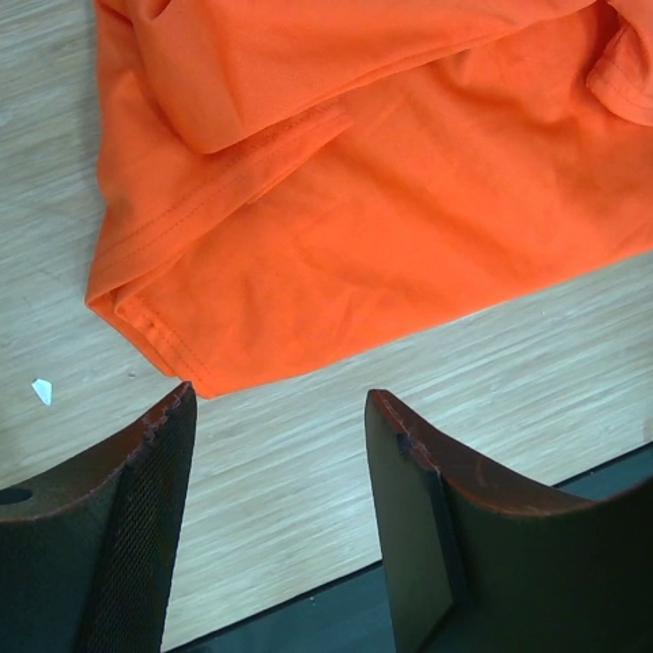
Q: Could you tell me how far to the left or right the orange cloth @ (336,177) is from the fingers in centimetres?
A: right by 2.5
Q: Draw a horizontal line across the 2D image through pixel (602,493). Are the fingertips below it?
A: no
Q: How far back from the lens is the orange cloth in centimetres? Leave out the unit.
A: 26.7
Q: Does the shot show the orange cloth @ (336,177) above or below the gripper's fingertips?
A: above
